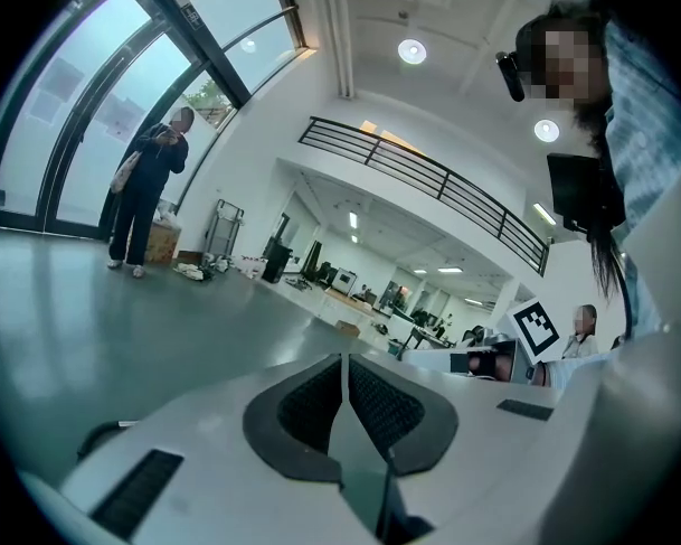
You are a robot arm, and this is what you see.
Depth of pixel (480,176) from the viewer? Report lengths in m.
The depth is 2.768 m.
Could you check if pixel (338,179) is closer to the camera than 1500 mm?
No.
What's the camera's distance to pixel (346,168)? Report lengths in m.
Looks like 2.857 m.
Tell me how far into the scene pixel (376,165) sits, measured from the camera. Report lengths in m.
2.982 m from the camera.
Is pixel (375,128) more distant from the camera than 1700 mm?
Yes.
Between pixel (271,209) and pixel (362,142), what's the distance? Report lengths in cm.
Best guess: 254.5 cm.
